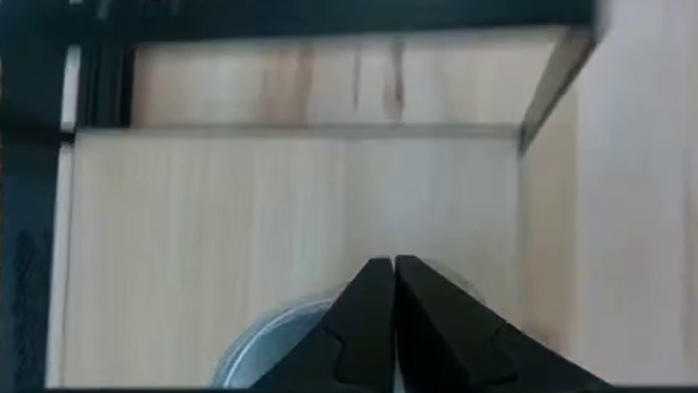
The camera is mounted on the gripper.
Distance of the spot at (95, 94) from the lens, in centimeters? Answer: The spot at (95, 94) sits about 28.1 centimeters away.
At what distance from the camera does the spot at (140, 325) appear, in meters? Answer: 0.236 meters, roughly.
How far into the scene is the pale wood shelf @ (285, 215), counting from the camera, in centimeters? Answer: It's 22.2 centimeters away.
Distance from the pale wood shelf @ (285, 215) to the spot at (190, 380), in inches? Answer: Somewhere around 3.2 inches.
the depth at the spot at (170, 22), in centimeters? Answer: Maybe 8.8 centimeters.
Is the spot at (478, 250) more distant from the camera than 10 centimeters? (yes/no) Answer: Yes.
